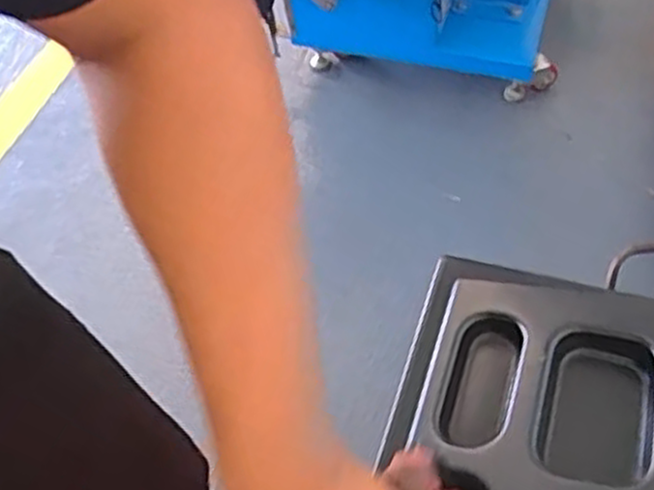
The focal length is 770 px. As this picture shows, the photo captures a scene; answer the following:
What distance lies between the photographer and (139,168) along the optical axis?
34.2 cm

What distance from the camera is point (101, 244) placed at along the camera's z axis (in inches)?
65.70

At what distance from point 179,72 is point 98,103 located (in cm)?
4.3

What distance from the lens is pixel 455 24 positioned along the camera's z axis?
1.66 metres

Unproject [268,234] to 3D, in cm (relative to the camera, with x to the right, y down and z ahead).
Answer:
(-2.5, -0.6, 35.2)

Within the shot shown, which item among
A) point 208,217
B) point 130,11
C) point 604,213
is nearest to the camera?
point 130,11

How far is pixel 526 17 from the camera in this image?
1.63 metres

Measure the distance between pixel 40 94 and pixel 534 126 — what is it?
1.24 m

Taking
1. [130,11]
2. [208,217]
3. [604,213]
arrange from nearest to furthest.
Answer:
[130,11]
[208,217]
[604,213]

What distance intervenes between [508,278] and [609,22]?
152.7 cm

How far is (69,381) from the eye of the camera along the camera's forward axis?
686 millimetres

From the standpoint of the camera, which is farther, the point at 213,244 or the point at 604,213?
the point at 604,213

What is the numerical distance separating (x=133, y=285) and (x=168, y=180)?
4.491 feet

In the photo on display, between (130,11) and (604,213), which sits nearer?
(130,11)

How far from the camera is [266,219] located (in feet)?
1.14

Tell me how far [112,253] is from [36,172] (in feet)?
0.86

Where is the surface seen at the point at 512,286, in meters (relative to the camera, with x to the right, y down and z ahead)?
(0.142, 0.032, 0.582)

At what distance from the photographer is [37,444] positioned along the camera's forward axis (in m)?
0.65

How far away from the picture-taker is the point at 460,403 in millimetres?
579

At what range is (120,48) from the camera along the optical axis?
1.003 ft

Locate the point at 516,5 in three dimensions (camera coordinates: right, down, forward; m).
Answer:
(0.415, -0.529, 1.615)

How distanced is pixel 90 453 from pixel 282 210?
44.0 centimetres
